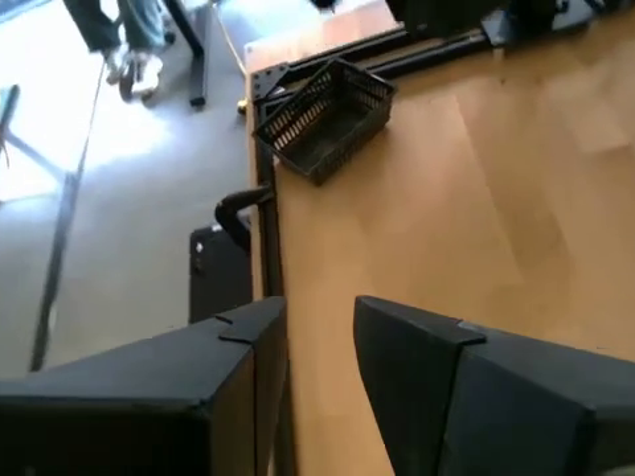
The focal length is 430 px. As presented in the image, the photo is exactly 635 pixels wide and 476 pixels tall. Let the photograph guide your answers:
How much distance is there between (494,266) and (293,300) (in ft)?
0.707

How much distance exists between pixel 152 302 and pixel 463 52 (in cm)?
150.5

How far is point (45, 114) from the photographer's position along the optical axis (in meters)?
2.609

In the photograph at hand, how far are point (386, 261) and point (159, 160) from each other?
6.160 ft

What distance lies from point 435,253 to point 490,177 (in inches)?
4.33

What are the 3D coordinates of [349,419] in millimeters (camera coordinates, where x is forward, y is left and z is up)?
(414, -30, -176)

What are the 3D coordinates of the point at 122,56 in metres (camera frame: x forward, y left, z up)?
(2.306, 1.092, 1.017)

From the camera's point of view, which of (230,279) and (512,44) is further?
(230,279)

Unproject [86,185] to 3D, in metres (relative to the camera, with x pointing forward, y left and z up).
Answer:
(2.175, 1.228, 0.278)

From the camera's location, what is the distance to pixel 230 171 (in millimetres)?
1920

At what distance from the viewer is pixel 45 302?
6.148 ft

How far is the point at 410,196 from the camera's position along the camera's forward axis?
0.515 meters

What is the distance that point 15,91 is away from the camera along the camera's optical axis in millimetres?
2815

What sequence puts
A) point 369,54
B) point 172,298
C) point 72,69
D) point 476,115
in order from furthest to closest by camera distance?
point 72,69
point 172,298
point 369,54
point 476,115

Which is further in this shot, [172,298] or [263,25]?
[263,25]

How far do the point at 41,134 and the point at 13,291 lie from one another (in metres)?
1.097

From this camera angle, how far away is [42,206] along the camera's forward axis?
220.2 centimetres

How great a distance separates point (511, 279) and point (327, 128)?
0.304 metres

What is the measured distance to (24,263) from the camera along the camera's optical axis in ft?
6.690

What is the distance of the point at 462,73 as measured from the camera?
0.580 metres

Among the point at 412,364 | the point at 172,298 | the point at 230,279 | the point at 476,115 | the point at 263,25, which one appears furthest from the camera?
the point at 263,25

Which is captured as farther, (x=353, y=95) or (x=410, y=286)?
(x=353, y=95)

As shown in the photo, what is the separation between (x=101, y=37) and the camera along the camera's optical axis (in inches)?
84.85
